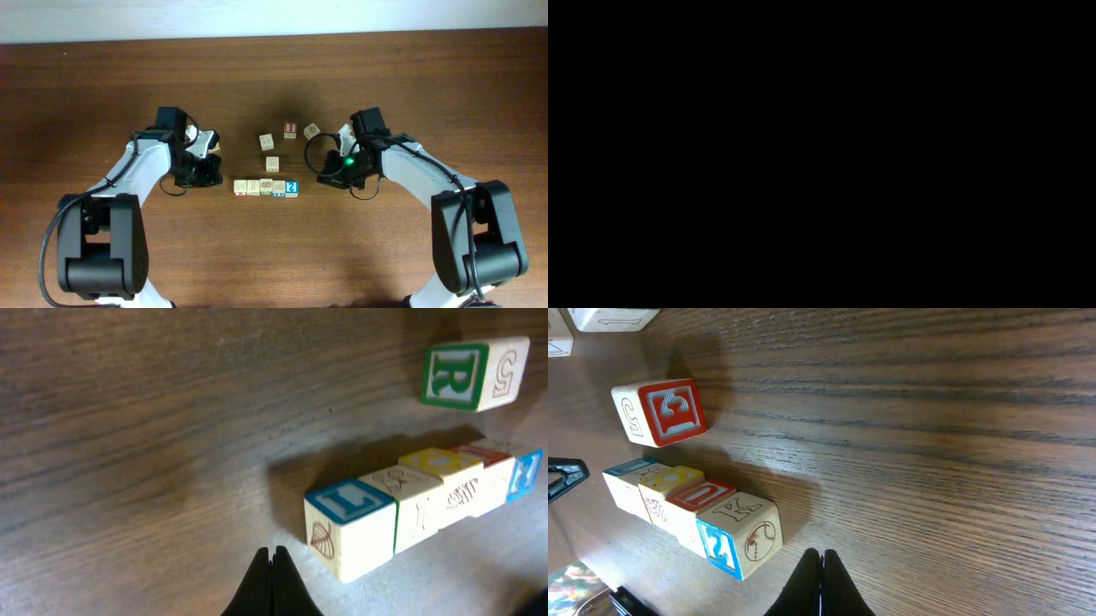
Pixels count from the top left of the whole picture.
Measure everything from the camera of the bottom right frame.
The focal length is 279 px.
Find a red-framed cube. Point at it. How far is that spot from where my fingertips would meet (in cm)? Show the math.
Where the fingertips would meet: pixel (818, 562), depth ≈ 9.5 cm
Red-framed cube: pixel (661, 412), depth ≈ 13.6 cm
Ahead = object depth - fingertip depth = 13.6 - 9.5 = 4.1 cm
Right of the fingertips ≈ -7.8 cm
Down from the fingertips ≈ -5.9 cm
Straight-line distance = √(ahead² + right² + down²) = √(4.1² + (-7.8)² + (-5.9)²) = 10.6 cm
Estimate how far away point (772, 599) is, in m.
0.190
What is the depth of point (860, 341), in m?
0.090
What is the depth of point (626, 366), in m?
0.186
